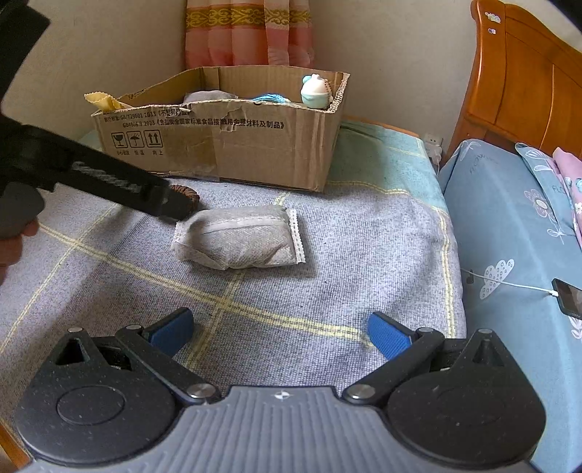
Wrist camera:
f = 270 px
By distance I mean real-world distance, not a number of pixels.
range the spot at (282, 157) to the spot at (158, 372): 19 cm
measured depth of the spot at (158, 372): 6 cm
depth difference (the spot at (316, 94) farther than the spot at (282, 157)): 12 cm
distance the spot at (316, 94) to the spot at (405, 239): 26 cm
lens-to-spot at (508, 203) distance: 47 cm
camera range to the spot at (329, 44): 80 cm
closest between the spot at (438, 56) and the spot at (405, 239): the spot at (405, 239)
the spot at (438, 56) / the spot at (508, 203) distance: 67 cm
